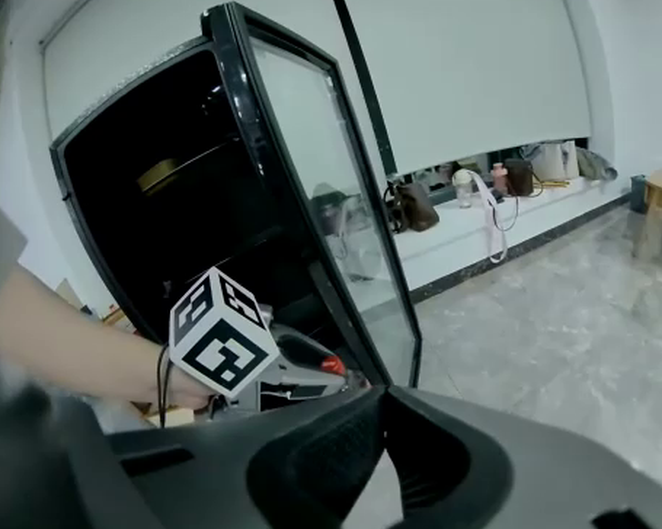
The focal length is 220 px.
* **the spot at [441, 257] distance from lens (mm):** 1009
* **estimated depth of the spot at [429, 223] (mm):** 911
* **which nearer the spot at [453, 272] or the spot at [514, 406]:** spot at [514, 406]
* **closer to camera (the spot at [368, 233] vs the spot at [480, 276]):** spot at [368, 233]
